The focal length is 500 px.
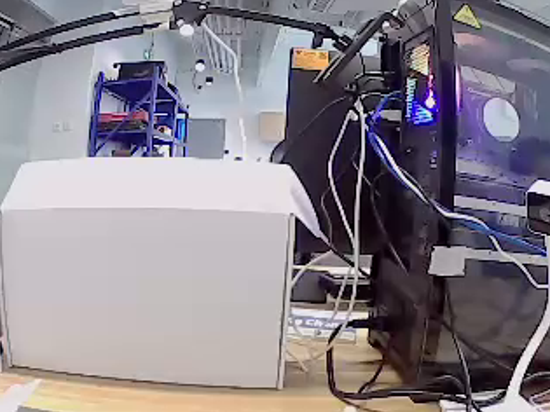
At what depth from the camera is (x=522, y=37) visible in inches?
18.68

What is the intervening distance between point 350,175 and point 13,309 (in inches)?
17.82

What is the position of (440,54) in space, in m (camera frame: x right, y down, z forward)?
(0.173, -0.172, 0.467)

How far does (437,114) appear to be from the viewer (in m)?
0.478

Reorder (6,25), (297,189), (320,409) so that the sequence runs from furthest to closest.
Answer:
(6,25)
(297,189)
(320,409)

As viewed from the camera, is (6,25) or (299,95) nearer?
(299,95)

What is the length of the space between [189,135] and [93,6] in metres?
2.189

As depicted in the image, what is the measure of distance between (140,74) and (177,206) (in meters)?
4.761

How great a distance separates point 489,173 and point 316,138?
0.232m

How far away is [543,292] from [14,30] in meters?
5.160

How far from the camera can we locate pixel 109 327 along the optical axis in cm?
50.5

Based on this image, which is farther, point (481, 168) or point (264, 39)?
point (264, 39)

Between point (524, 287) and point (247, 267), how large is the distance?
317mm

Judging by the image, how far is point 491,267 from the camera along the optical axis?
0.490 m

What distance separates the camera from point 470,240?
1.578 feet

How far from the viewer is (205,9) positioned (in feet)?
1.693

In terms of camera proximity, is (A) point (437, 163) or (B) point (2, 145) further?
(B) point (2, 145)

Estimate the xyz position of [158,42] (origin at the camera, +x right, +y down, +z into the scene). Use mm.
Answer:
(-1438, -2128, 5561)

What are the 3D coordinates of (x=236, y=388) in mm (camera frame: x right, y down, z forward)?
(-43, 199, 519)

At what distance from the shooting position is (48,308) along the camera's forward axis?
1.631 feet

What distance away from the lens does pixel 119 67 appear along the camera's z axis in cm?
479.9

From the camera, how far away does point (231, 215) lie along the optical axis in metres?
0.499

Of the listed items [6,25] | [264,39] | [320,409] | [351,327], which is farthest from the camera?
[264,39]
